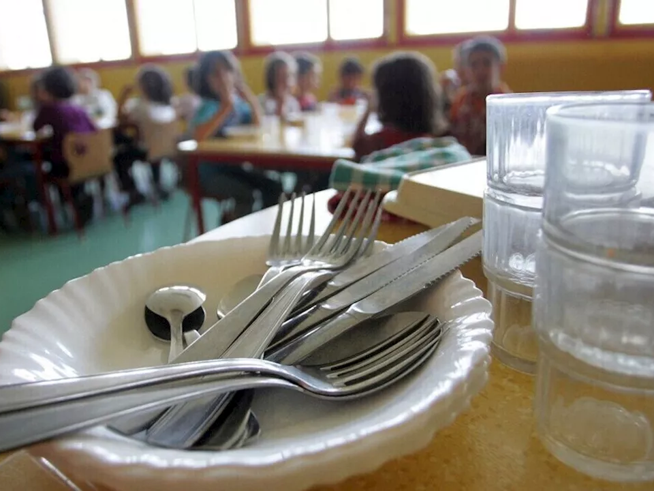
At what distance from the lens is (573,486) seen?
282 mm

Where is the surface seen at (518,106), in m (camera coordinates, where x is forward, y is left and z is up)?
(0.37, -0.13, 0.09)

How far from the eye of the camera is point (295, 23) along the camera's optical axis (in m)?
5.24

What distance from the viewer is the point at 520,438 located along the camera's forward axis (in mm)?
317

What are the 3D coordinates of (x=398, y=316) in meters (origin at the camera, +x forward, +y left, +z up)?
(0.36, -0.05, -0.05)

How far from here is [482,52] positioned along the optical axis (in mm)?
2153

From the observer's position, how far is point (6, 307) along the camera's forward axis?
2.14m

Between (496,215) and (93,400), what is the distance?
0.30 meters

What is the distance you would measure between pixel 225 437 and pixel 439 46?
468cm

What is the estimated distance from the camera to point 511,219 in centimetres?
39

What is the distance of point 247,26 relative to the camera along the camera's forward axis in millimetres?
5353

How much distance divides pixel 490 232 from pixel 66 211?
3.64 m

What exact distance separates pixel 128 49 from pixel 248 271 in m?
6.45

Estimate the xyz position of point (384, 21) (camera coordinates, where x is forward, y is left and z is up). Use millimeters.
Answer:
(4700, -504, 1973)

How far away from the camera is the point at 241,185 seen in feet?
7.92

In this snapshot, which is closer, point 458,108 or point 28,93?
point 458,108

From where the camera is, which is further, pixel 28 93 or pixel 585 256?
pixel 28 93

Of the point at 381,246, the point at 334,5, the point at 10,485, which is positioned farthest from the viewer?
the point at 334,5

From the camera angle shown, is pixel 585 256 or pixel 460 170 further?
pixel 460 170

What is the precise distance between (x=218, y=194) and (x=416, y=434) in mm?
2261

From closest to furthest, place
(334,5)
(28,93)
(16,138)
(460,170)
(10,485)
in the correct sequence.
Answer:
(10,485) → (460,170) → (16,138) → (334,5) → (28,93)

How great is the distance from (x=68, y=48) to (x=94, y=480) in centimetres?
758

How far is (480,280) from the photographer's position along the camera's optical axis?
1.62ft
